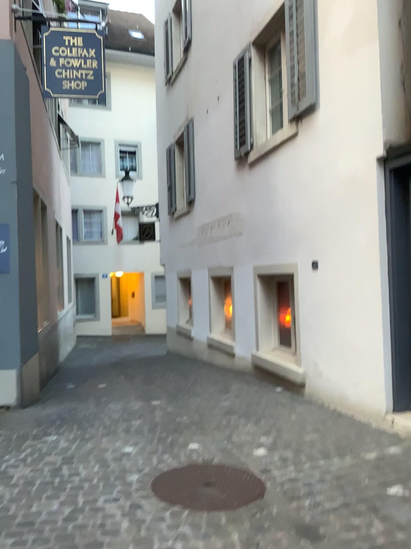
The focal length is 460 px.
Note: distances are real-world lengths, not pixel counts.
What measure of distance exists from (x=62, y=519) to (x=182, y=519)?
2.04 feet

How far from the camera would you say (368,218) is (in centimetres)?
378

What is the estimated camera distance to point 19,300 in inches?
185

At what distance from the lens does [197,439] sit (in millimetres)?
3707

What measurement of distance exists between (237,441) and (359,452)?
3.06 feet

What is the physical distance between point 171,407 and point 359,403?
187 centimetres

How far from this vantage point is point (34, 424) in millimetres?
4016

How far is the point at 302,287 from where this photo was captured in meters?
4.92

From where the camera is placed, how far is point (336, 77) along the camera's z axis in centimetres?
418

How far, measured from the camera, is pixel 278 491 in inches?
107

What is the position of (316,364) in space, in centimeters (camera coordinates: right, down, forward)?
(114, 97, 463)

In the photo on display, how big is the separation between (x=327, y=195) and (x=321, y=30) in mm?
1607

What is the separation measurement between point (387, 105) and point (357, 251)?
3.96 ft

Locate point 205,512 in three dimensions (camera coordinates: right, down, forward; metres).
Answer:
(0.00, 1.31, 2.46)

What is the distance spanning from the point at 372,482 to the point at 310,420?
127 cm

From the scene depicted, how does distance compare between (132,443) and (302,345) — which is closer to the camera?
(132,443)

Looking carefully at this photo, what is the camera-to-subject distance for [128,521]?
2340 mm

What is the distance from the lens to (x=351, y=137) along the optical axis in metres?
3.99

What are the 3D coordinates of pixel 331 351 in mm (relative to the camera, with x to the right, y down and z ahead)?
(1210, 790, 4352)
